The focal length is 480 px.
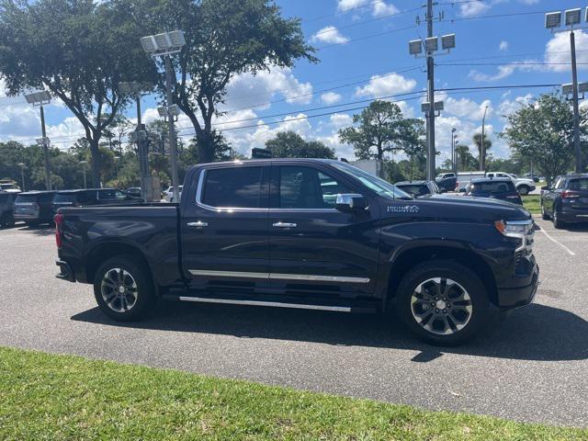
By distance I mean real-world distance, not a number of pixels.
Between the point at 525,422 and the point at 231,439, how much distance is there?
77.7 inches

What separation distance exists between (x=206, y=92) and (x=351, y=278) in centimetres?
2595

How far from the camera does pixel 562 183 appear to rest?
1420 cm

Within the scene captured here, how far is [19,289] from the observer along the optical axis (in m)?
7.82

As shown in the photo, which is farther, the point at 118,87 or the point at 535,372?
the point at 118,87

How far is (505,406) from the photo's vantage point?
3455mm

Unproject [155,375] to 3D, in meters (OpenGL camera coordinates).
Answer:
(-1.14, -1.28, -3.92)

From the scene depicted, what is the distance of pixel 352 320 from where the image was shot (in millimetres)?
5695

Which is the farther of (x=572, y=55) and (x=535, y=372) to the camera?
(x=572, y=55)

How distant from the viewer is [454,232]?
462 centimetres

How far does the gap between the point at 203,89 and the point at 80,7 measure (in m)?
7.81

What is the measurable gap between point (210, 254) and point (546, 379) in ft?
11.5

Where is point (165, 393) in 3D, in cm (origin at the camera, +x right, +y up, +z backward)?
(-95, -129, -354)

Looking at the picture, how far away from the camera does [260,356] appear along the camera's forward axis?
15.0ft

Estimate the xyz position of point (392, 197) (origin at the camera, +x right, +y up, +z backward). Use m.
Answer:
(1.06, 0.25, -5.09)

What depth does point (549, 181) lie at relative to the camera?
87.4 ft

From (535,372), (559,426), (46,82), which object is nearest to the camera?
(559,426)

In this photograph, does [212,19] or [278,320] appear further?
[212,19]

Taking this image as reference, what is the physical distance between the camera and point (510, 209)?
4.70 metres

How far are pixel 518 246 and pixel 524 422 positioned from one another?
1823 mm

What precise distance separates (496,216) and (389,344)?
5.42 ft

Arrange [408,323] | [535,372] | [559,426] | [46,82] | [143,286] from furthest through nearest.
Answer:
[46,82]
[143,286]
[408,323]
[535,372]
[559,426]

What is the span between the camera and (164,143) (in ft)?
112
